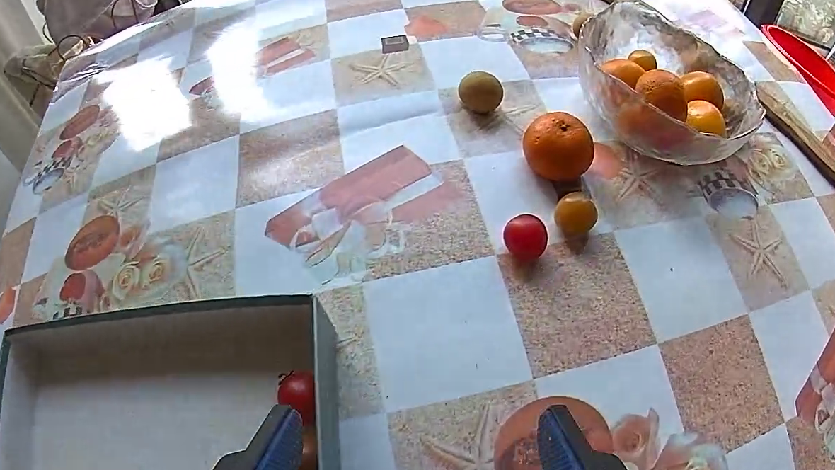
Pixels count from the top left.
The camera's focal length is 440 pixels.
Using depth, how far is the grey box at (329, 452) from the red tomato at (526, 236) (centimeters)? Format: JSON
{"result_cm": 12.8}

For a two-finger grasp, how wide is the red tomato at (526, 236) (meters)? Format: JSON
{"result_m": 0.021}

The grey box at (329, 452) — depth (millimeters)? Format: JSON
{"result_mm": 157}

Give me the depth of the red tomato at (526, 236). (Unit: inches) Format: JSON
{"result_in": 7.8}

